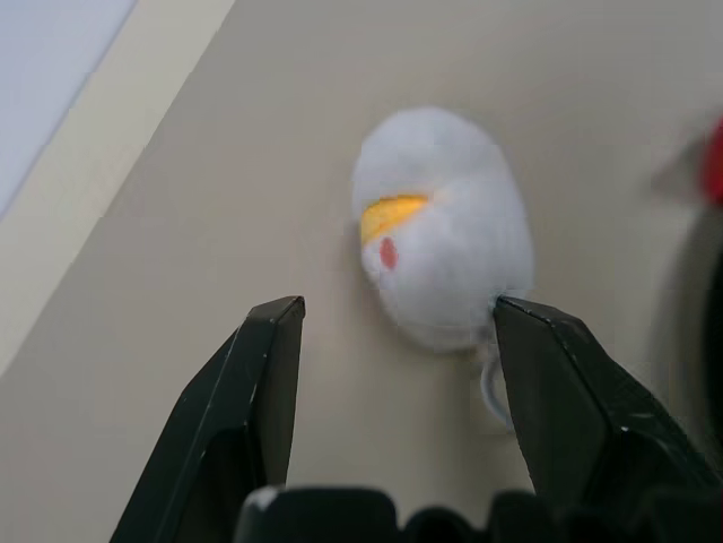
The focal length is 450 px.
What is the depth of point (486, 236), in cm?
10.3
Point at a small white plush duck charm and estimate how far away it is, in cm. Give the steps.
Location: (437, 204)
Edges: (361, 245), (526, 215)
Span in pixels = sqrt((526 - 361)^2 + (245 - 215)^2) = 168 px
Actual span: about 4.4 cm
Distance = focal length * actual span / span in pixels = 450 * 4.4 / 168 = 11.8 cm
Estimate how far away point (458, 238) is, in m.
0.102
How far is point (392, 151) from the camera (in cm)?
11.7
